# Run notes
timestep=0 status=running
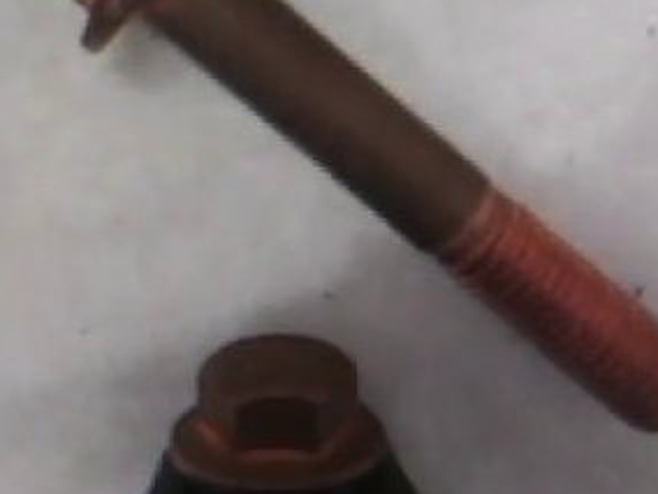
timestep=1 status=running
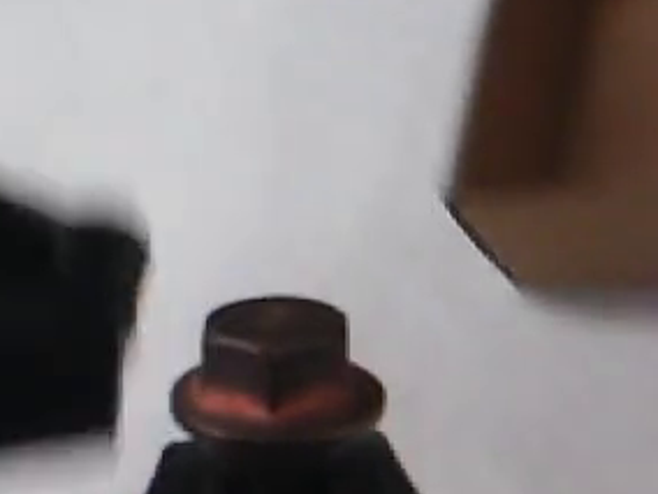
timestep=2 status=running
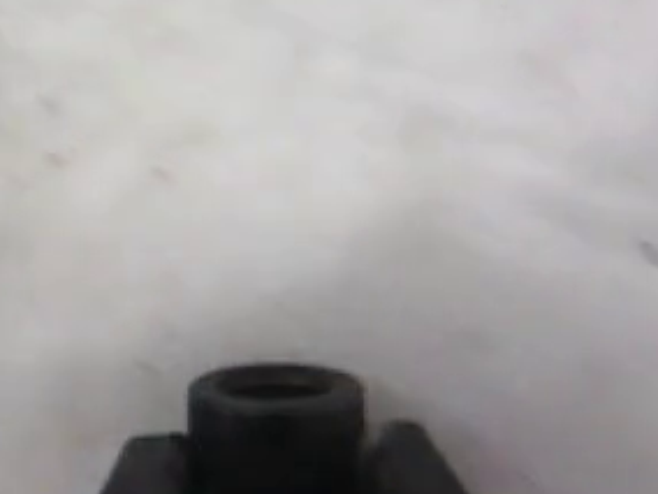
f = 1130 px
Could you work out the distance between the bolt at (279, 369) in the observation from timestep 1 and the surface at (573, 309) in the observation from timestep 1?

0.342 m

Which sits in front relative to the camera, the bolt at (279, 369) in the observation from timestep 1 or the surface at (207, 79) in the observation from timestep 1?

the bolt at (279, 369) in the observation from timestep 1

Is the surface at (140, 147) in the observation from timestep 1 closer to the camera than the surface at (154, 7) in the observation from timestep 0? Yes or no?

no

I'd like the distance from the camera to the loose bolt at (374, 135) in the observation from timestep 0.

0.098 m

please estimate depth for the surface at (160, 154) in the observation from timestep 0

0.107 m

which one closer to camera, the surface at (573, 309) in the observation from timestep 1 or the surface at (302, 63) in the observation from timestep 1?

the surface at (573, 309) in the observation from timestep 1

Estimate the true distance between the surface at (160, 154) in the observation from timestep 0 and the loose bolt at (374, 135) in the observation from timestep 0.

0.022 m

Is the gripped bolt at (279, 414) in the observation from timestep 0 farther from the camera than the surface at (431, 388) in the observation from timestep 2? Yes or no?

no

